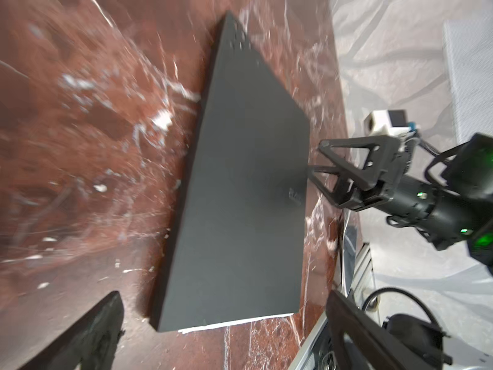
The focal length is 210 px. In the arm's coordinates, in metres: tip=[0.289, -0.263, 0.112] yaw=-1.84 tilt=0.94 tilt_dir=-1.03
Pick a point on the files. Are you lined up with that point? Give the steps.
Files: pixel (230, 319)
Spot straight below the gripper: (137, 268)
Offset right in the image ≈ 0.095 m
Offset up in the image ≈ -0.059 m
Image right, in the arm's axes = (cos(yaw), sin(yaw)) = (cos(-1.84), sin(-1.84)) = (-0.266, -0.964)
Image up, in the arm's axes = (-sin(yaw), cos(yaw)) = (0.964, -0.266)
Move = offset right × image right + offset up × image up = 0.095 × (-0.266, -0.964) + (-0.059) × (0.964, -0.266) = (-0.082, -0.076) m
New position = tip + move = (0.289, -0.263) + (-0.082, -0.076) = (0.207, -0.339) m
Distance to move = √((-0.082)² + (-0.076)²) = 0.112 m
Lined up (within 0.02 m)? 0.112 ≥ 0.02, so no
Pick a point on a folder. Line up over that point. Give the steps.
Folder: pixel (243, 208)
Spot straight below the gripper: (137, 268)
Offset right in the image ≈ 0.112 m
Offset up in the image ≈ 0.048 m
Image right, in the arm's axes = (cos(yaw), sin(yaw)) = (cos(-1.84), sin(-1.84)) = (-0.266, -0.964)
Image up, in the arm's axes = (-sin(yaw), cos(yaw)) = (0.964, -0.266)
Move = offset right × image right + offset up × image up = 0.112 × (-0.266, -0.964) + 0.048 × (0.964, -0.266) = (0.016, -0.121) m
New position = tip + move = (0.289, -0.263) + (0.016, -0.121) = (0.305, -0.384) m
Distance to move = √(0.016² + (-0.121)²) = 0.122 m
Lined up before moving (within 0.02 m)? 0.122 ≥ 0.02, so no
